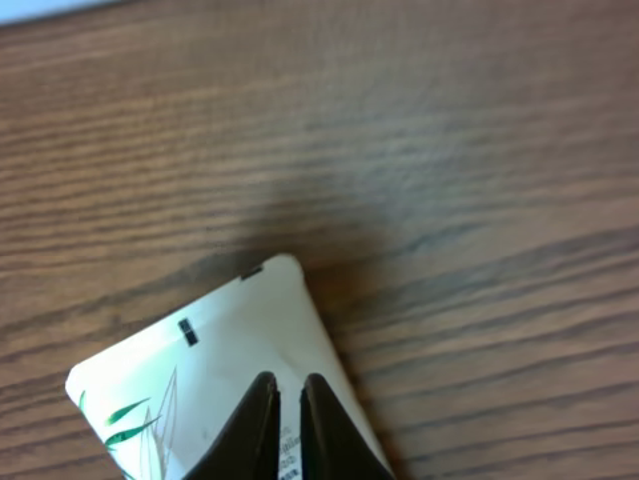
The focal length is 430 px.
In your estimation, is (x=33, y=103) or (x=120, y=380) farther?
(x=33, y=103)

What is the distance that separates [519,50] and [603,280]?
7.7cm

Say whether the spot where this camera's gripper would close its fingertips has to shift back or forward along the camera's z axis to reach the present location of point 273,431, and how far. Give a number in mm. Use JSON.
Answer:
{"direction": "back", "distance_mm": 17}

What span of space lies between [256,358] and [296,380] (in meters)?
0.014

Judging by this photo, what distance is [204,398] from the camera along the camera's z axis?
5.06 inches

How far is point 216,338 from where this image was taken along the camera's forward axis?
0.131 meters

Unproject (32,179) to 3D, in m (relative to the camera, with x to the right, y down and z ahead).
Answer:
(-0.104, -0.022, 0.149)

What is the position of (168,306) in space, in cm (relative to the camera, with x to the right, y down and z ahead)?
(-5.2, 2.3, 14.5)

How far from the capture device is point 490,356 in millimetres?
141

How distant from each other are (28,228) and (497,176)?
163 mm

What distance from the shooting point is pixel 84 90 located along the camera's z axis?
149 millimetres

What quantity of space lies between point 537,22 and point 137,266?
15.5 centimetres

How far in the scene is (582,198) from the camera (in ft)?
0.462

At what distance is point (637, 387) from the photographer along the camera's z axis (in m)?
0.139

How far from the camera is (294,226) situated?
14.4 centimetres

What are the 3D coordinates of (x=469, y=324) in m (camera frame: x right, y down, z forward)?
(0.047, 0.027, 0.141)

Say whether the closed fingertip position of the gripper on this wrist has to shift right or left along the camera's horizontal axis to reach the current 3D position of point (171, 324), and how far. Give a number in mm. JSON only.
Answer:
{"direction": "left", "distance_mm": 39}

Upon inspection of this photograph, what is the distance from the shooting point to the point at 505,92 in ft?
0.468

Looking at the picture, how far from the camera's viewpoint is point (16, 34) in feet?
0.493

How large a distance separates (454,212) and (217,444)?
0.349 ft

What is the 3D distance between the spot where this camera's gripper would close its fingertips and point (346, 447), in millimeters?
34

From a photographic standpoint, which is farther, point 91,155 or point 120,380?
point 91,155

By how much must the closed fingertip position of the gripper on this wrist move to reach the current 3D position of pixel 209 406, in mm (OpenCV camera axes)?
(-26, 16, 34)
